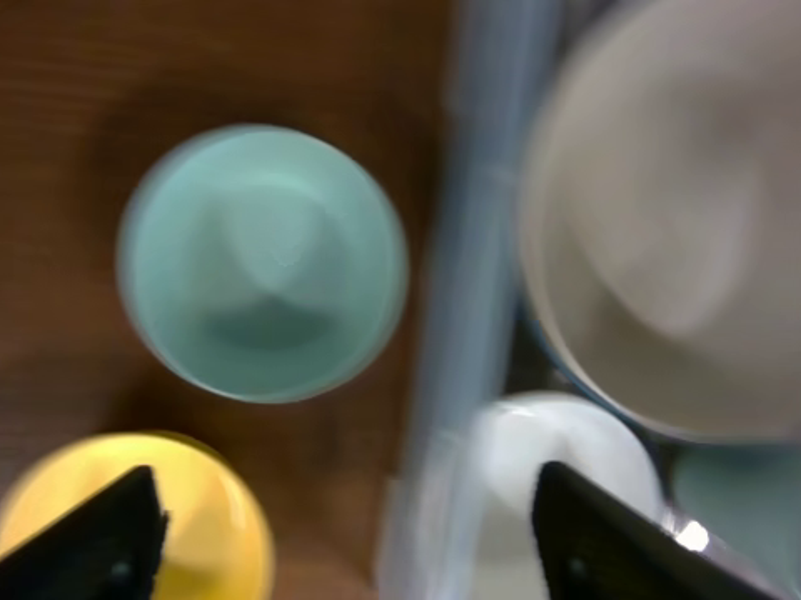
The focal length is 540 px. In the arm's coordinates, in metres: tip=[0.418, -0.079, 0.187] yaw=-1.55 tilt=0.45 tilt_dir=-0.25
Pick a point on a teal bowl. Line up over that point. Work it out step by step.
Teal bowl: at (264, 252)
Going straight down, the gripper lands at: (306, 357)
Offset right in the image ~ -0.022 m
Offset up in the image ~ 0.053 m
Image right, in the arm's axes = (cos(yaw), sin(yaw)) = (cos(-1.55), sin(-1.55)) = (0.021, -1.000)
Image up, in the arm's axes = (-sin(yaw), cos(yaw)) = (1.000, 0.021)
Move = offset right * image right + offset up * image up = -0.022 * (0.021, -1.000) + 0.053 * (1.000, 0.021) = (0.053, 0.023) m
Goal = tip + move = (0.418, -0.079) + (0.053, 0.023) = (0.471, -0.056) m
Length of the move = sqrt(0.053**2 + 0.023**2) = 0.058 m
Lined up already (within 0.02 m)? 0.058 >= 0.02, so no
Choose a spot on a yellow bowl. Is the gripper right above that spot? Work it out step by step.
Yellow bowl: at (216, 567)
Going straight down, the gripper lands at: (306, 357)
Offset right in the image ~ -0.046 m
Offset up in the image ~ -0.112 m
Image right, in the arm's axes = (cos(yaw), sin(yaw)) = (cos(-1.55), sin(-1.55)) = (0.021, -1.000)
Image up, in the arm's axes = (-sin(yaw), cos(yaw)) = (1.000, 0.021)
Move = offset right * image right + offset up * image up = -0.046 * (0.021, -1.000) + (-0.112) * (1.000, 0.021) = (-0.113, 0.044) m
Goal = tip + move = (0.418, -0.079) + (-0.113, 0.044) = (0.305, -0.035) m
Length of the move = sqrt((-0.113)**2 + 0.044**2) = 0.121 m
Lined up (within 0.02 m)? 0.121 >= 0.02, so no
